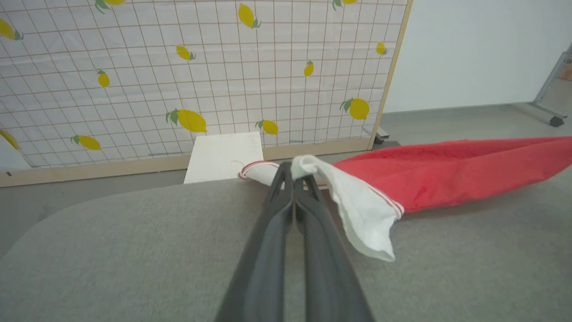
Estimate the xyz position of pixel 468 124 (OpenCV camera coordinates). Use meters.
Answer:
(0.985, -0.153, 1.141)

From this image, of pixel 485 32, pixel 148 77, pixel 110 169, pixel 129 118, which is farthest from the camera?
pixel 485 32

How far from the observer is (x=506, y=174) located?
22.7 centimetres

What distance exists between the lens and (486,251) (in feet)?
0.645

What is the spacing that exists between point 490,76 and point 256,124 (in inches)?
47.92

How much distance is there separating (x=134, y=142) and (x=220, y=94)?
0.350m

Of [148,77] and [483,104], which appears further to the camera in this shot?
[483,104]

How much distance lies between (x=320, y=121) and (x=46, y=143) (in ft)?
3.079

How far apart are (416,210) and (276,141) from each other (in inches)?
24.94

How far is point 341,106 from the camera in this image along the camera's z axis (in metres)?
0.798

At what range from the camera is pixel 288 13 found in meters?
0.591

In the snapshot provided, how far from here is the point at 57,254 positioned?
209mm

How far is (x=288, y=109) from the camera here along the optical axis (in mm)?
767

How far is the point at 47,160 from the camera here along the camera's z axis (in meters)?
0.718

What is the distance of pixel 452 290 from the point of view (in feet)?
0.557

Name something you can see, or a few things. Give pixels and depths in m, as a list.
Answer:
- lemon-patterned grid screen (200, 67): 0.633 m
- plain wall (469, 49): 0.952 m

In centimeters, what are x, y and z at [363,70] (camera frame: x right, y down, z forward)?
(26.6, -27.9, 73.1)

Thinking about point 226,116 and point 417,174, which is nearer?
point 417,174
